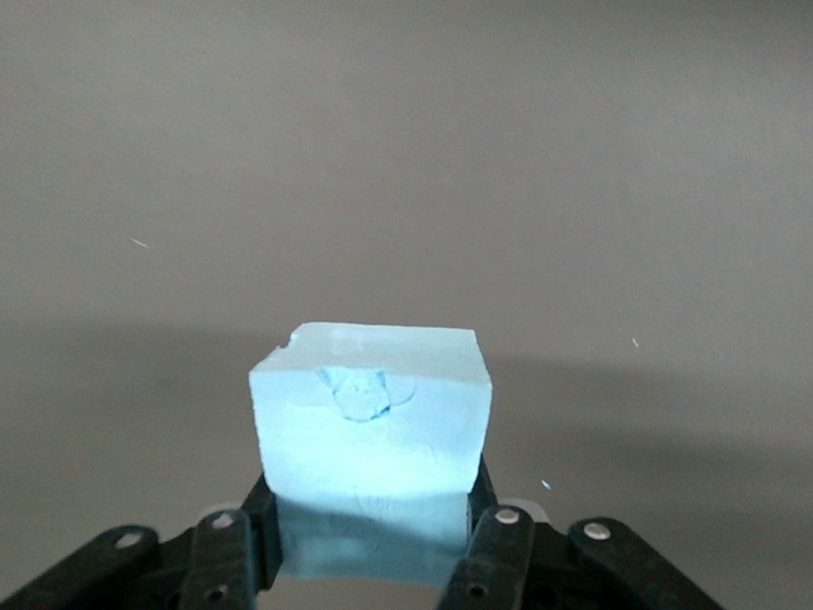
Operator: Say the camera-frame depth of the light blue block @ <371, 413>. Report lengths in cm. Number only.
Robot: 11.8
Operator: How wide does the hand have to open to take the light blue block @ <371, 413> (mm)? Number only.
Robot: 54
